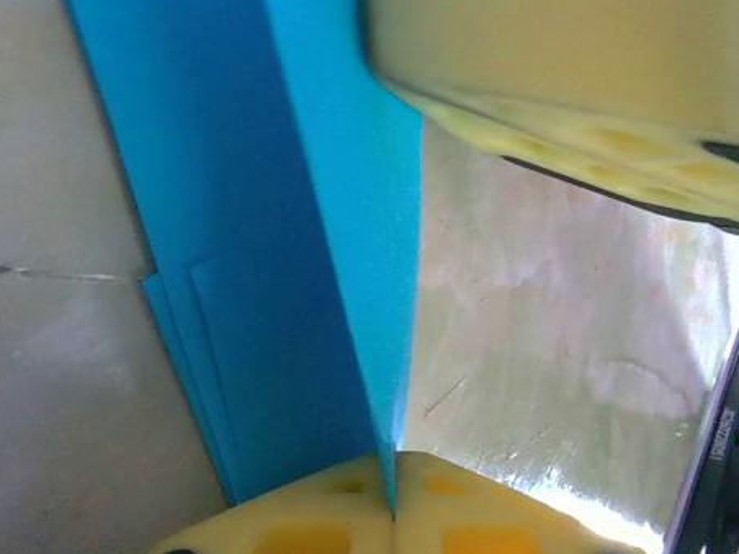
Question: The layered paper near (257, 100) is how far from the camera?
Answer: Depth: 68 mm.

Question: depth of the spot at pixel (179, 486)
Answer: Approximately 77 mm.

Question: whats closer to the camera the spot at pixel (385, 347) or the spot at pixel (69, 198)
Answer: Pretty sure it's the spot at pixel (69, 198).

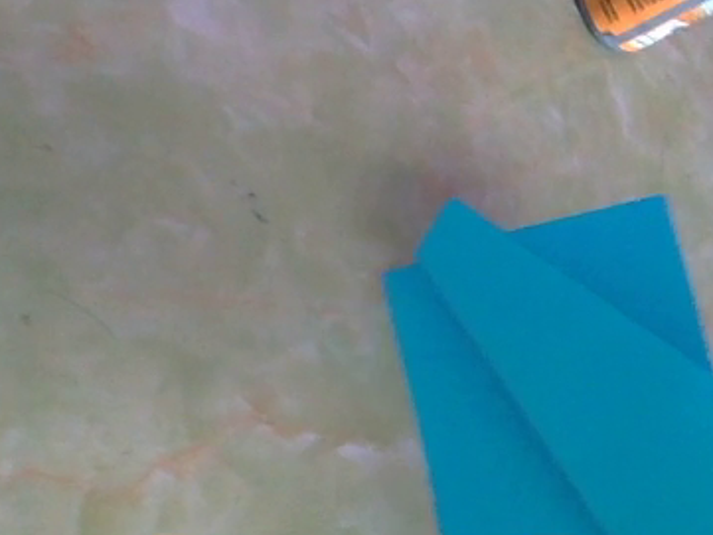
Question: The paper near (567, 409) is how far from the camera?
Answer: Depth: 226 mm.

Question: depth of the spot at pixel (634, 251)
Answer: Approximately 231 mm.

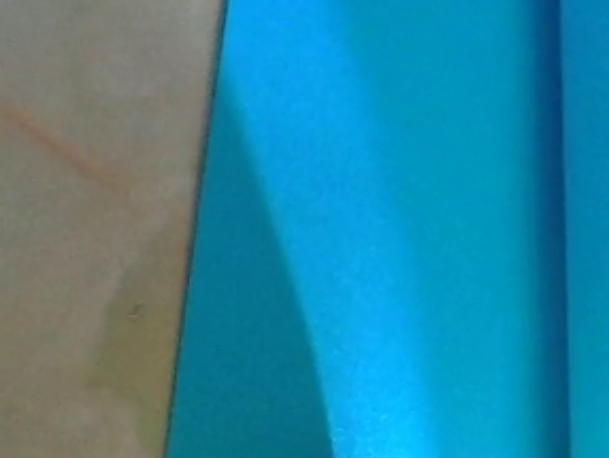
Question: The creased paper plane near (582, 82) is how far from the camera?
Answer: Depth: 89 mm.

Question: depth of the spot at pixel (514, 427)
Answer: Approximately 102 mm.

